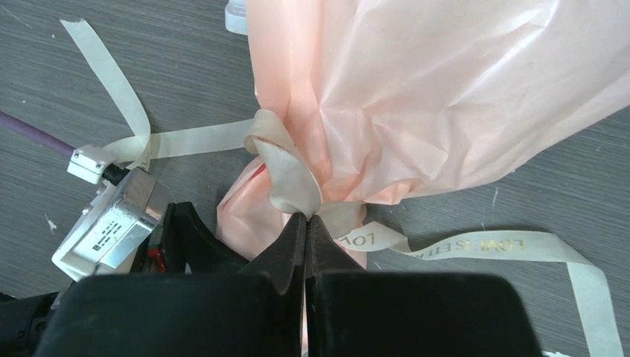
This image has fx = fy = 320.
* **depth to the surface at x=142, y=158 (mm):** 305
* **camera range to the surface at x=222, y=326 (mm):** 31
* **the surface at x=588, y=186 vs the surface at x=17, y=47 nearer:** surface at x=588, y=186
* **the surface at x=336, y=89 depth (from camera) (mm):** 207
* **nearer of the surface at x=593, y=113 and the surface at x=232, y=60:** surface at x=593, y=113
